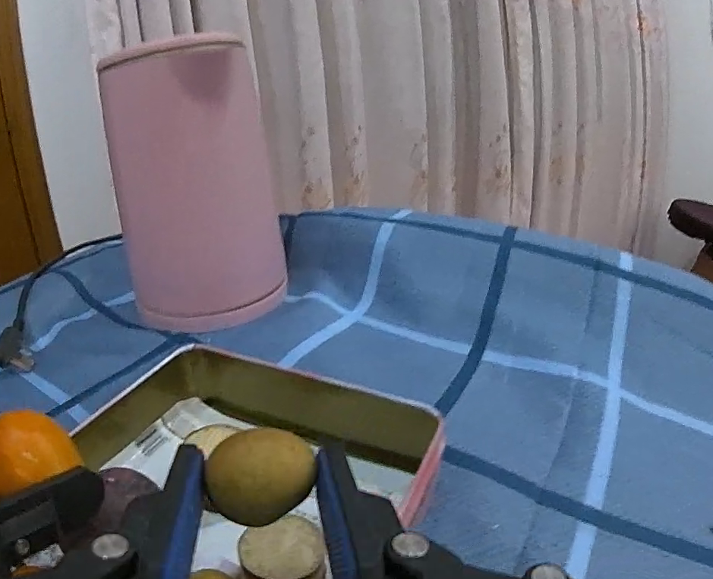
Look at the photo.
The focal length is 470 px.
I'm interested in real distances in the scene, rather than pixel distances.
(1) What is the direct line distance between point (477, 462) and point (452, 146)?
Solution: Approximately 1190 millimetres
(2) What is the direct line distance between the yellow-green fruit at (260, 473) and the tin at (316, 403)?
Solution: Approximately 129 millimetres
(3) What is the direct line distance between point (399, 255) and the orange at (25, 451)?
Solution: Approximately 322 millimetres
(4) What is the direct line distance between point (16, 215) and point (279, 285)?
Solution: Approximately 823 millimetres
